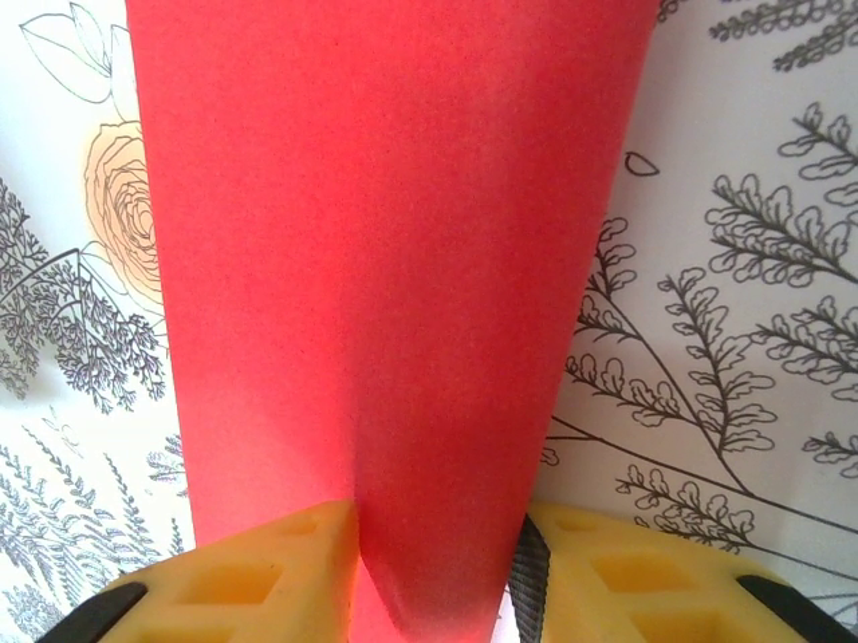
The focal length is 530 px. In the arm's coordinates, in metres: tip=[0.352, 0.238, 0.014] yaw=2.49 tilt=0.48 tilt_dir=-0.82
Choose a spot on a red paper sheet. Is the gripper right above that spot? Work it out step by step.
Red paper sheet: pixel (382, 173)
Spot straight below the gripper: (439, 520)
Error right in the image ~ -0.008 m
Error up in the image ~ 0.060 m
Image right, in the arm's axes = (cos(yaw), sin(yaw)) = (cos(2.49), sin(2.49)) = (-0.795, 0.606)
Image up, in the arm's axes = (-sin(yaw), cos(yaw)) = (-0.606, -0.795)
Move = error right * image right + error up * image up = -0.008 * (-0.795, 0.606) + 0.060 * (-0.606, -0.795) = (-0.030, -0.053) m
Target = tip + move = (0.352, 0.238) + (-0.030, -0.053) = (0.322, 0.185) m
Length of the move = sqrt((-0.030)**2 + (-0.053)**2) = 0.061 m
Lined up (within 0.02 m)? 0.061 >= 0.02, so no
